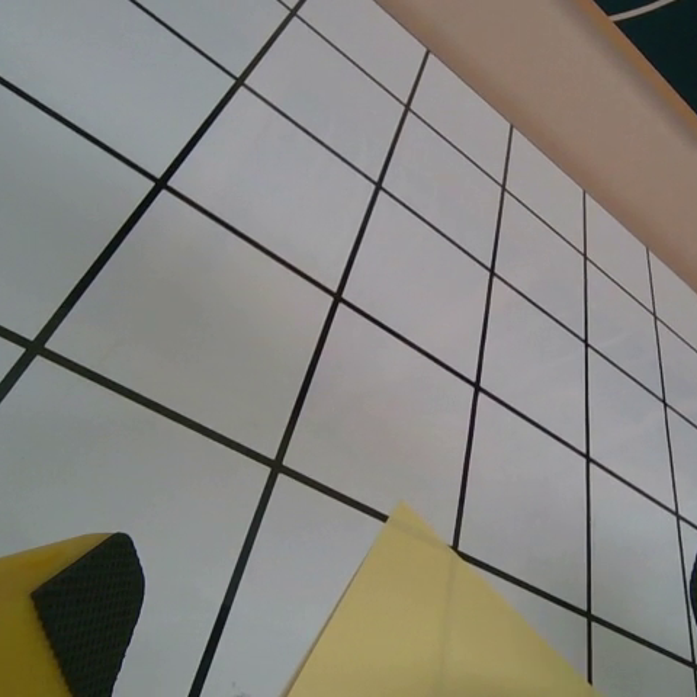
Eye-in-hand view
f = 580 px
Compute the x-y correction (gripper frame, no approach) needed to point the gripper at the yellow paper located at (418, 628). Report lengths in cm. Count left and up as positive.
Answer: -0.3, -14.6
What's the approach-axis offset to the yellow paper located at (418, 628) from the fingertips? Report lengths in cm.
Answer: 10.1
